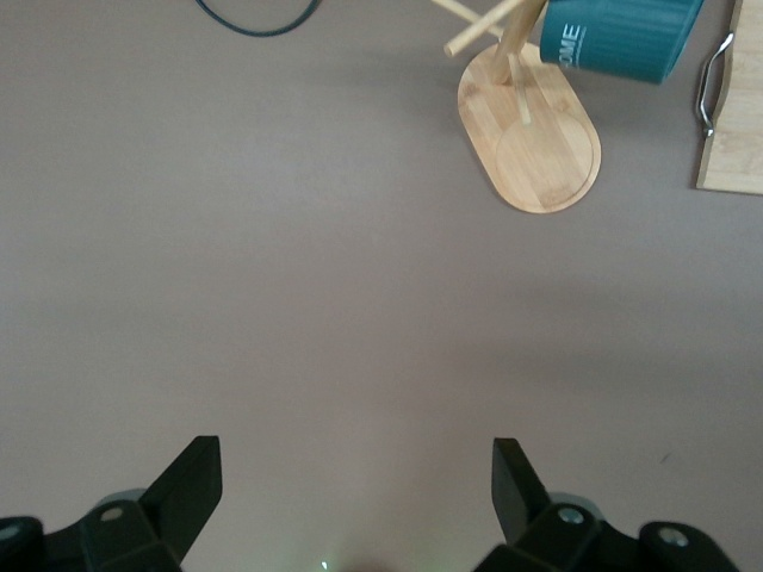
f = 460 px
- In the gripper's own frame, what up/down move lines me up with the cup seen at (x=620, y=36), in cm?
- up by 23.5 centimeters
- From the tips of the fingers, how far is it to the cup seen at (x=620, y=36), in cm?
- 35.7 centimeters
